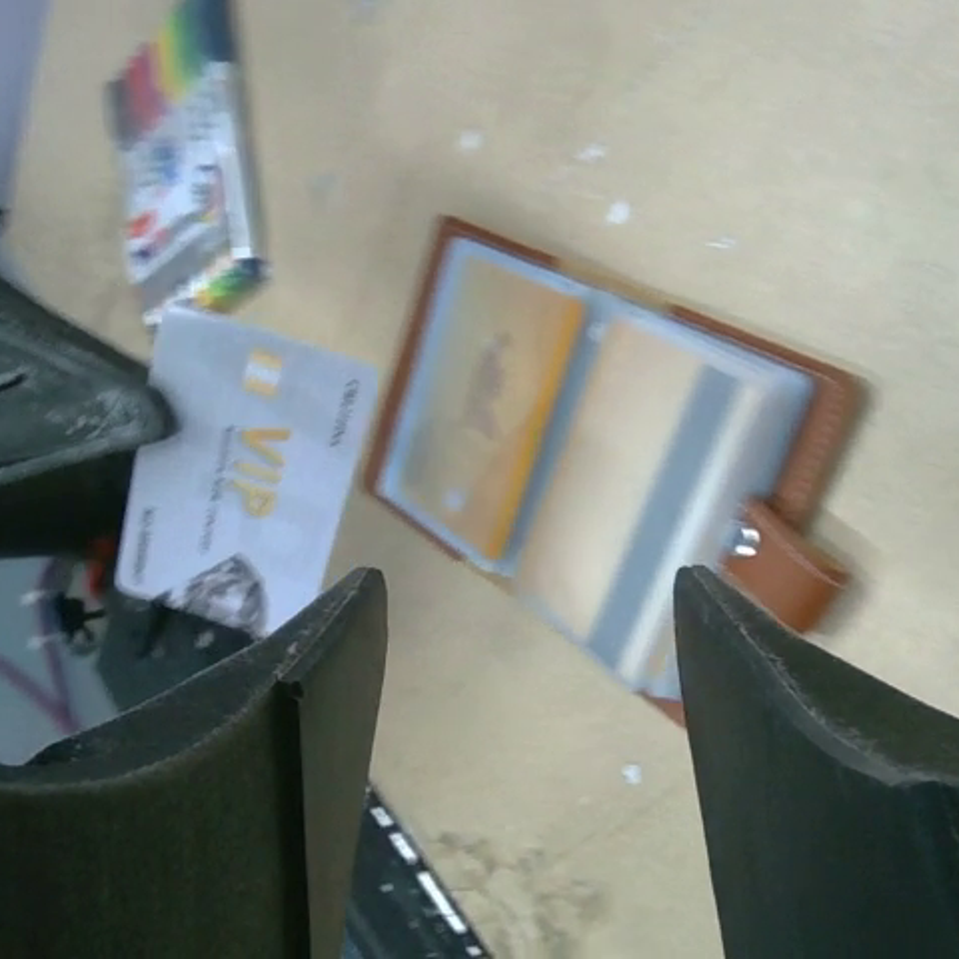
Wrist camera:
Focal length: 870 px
need width of the pale credit card
A rough figure will do. Reply in plain English. Answer: For the pale credit card, the width is 53 mm.
distance from camera to the pale credit card? A rough figure will do. Reply in plain English. Answer: The z-distance from the camera to the pale credit card is 222 mm.
What's the distance to the card holder at <606, 450> from the camera position? A rough figure will do. Reply in plain English. Answer: The photo places the card holder at <606, 450> at a depth of 243 mm.
